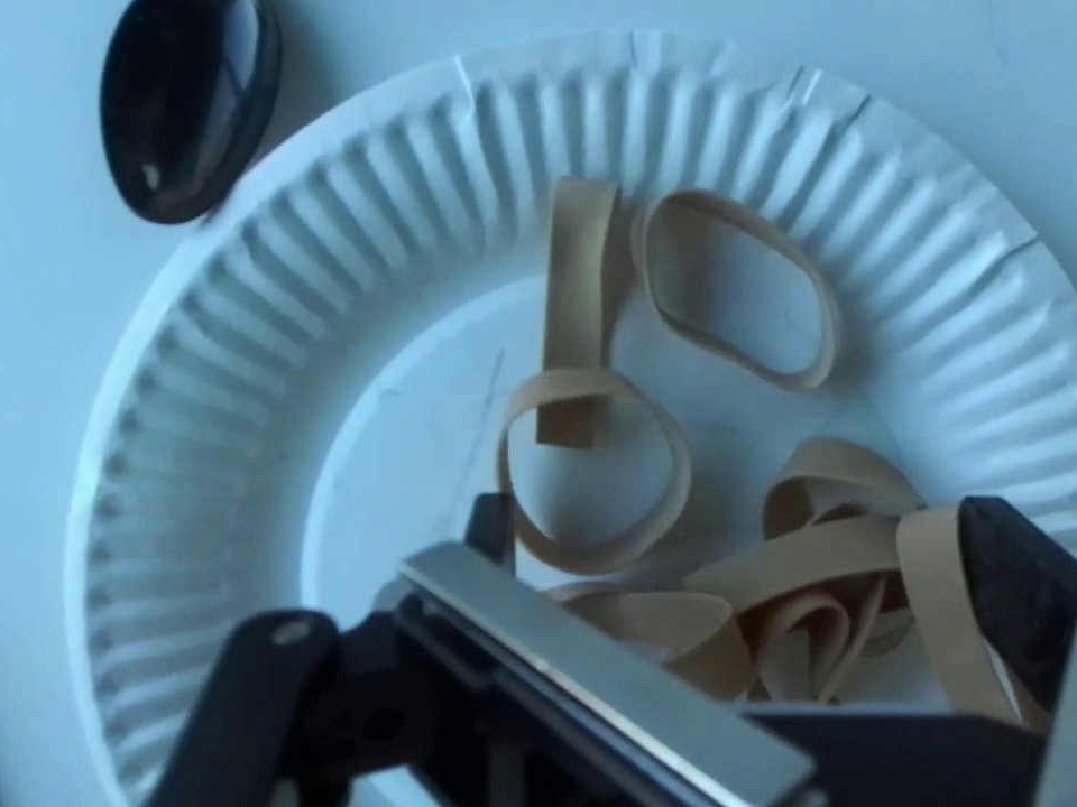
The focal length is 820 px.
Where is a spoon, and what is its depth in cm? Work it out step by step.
Pixel: (186, 107)
Edge pixels: (100, 112), (272, 112)
Size in pixels = 272 - 100 = 172 px
True size ≈ 3.3 cm
Distance = focal length * true size / size in pixels = 820 * 3.3 / 172 = 15.7 cm
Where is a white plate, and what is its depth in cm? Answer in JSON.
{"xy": [399, 471], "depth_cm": 18.3}
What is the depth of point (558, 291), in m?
0.174
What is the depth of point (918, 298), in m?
0.179
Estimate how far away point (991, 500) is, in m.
0.156
